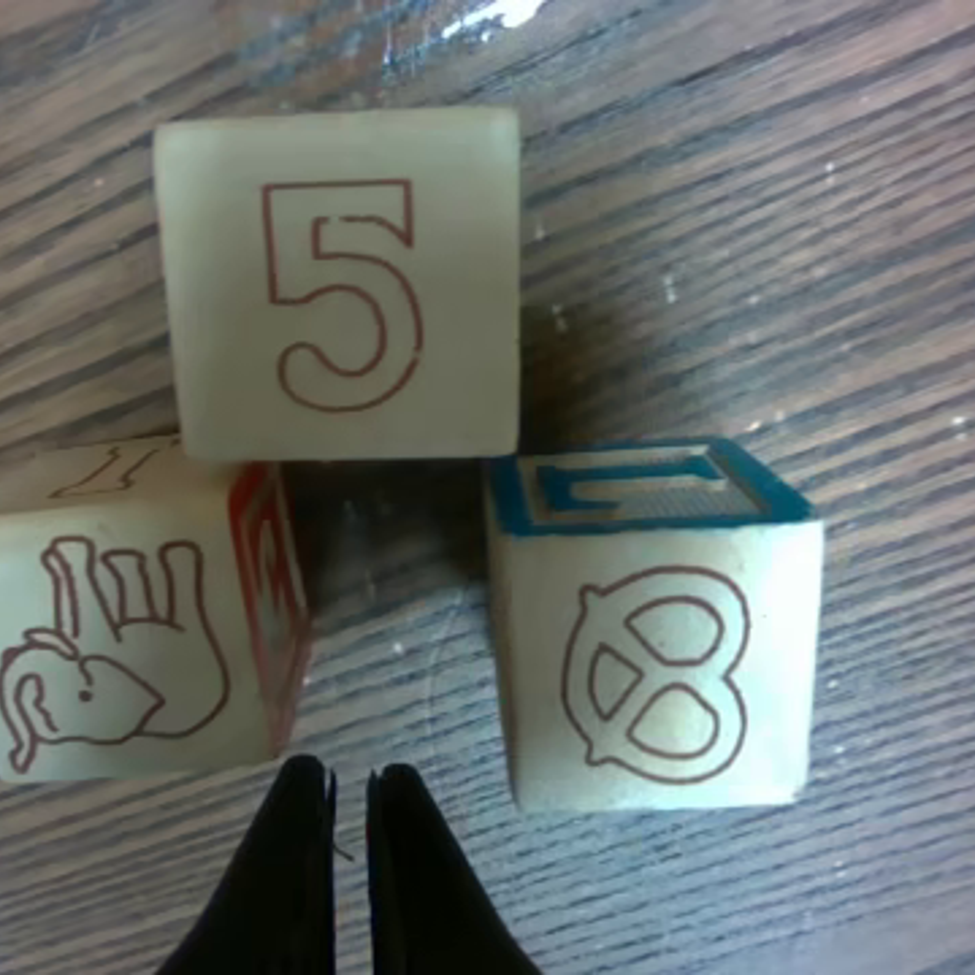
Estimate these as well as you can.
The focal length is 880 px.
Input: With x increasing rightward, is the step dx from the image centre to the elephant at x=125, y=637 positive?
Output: no
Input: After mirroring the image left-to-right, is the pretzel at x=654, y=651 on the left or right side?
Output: left
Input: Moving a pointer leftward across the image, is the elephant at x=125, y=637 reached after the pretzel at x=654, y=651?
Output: yes
